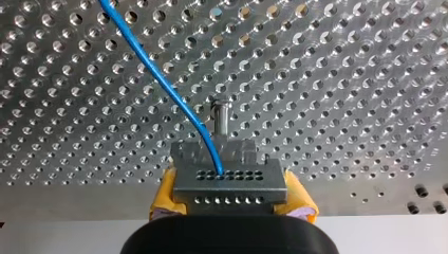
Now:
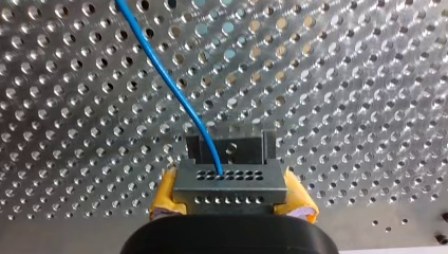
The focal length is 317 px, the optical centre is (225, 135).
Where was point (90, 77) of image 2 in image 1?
[75, 59]
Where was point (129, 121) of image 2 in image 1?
[117, 101]
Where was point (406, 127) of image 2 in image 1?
[391, 114]
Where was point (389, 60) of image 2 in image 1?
[381, 51]
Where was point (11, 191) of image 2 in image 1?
[6, 161]
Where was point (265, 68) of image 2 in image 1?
[255, 55]
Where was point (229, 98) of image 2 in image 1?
[218, 83]
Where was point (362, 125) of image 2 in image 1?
[349, 111]
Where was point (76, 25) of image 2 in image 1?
[56, 7]
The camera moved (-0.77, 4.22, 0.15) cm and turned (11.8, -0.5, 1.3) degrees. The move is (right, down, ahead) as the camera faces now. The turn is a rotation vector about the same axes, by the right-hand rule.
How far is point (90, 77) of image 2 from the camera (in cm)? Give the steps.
Same point in image 1: (75, 59)
Lens distortion: small
Corrected for the turn = (75, 59) rotated by (-11.8, 0.5, -1.3) degrees = (81, 129)
Shift in y = 129 - 77 = 52 px
Pixels from centre = 129 - 135 = -6 px
Depth = (focal length × move down - pixels from centre × move ahead) / shift = (317 × 4.22 - (-6) × 0.15) / 52 = (1337.74 - (-0.9)) / 52 = 1338.64 / 52 = 25.7 cm
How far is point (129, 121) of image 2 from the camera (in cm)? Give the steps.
Same point in image 1: (117, 101)
Lens distortion: small
Corrected for the turn = (117, 101) rotated by (-11.8, 0.5, -1.3) degrees = (120, 169)
Shift in y = 169 - 121 = 48 px
Pixels from centre = 169 - 135 = 34 px
Depth = (focal length × move down - pixels from centre × move ahead) / shift = (317 × 4.22 - 34 × 0.15) / 48 = (1337.74 - 5.1) / 48 = 1332.64 / 48 = 27.8 cm
